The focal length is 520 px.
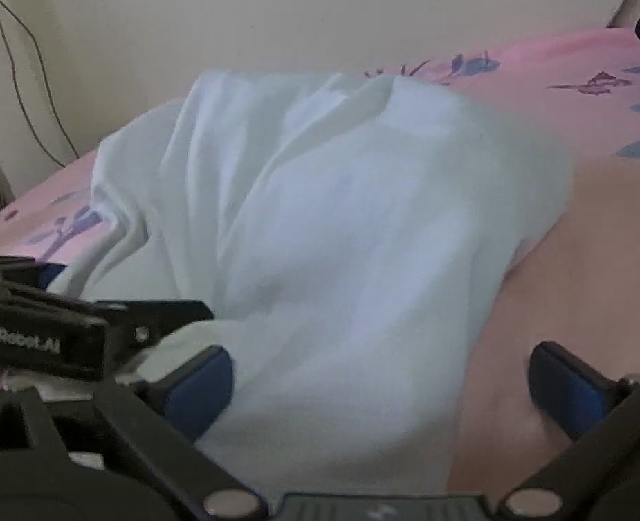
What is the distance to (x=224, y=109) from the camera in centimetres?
24.3

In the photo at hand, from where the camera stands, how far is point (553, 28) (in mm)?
456

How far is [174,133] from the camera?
0.841 feet

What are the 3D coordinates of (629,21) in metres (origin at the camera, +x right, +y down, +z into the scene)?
(0.307, -0.240, 0.410)

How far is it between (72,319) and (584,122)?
31.6 cm

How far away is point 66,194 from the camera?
1.981 feet

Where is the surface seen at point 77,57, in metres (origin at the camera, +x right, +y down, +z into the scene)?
(-0.424, -0.333, 0.761)

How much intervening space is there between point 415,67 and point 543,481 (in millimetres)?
559

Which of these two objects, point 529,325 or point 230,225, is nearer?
point 529,325

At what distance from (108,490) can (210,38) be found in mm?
681

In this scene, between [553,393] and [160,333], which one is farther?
[160,333]

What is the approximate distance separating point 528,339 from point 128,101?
2.516 feet

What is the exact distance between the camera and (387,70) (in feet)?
1.876

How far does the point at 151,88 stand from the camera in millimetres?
736

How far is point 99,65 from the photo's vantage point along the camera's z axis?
2.468 ft

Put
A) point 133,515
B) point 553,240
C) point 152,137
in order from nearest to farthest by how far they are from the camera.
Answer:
point 133,515 → point 553,240 → point 152,137

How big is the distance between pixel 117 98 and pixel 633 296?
809 mm

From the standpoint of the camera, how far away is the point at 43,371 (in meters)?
0.151

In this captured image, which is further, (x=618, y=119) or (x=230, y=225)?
(x=618, y=119)

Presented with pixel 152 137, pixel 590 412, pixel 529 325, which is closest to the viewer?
pixel 590 412

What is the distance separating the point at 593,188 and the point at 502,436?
0.508ft

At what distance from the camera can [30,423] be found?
7.3 cm

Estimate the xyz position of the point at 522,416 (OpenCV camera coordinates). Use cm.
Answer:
(6.3, 5.1, 15.0)
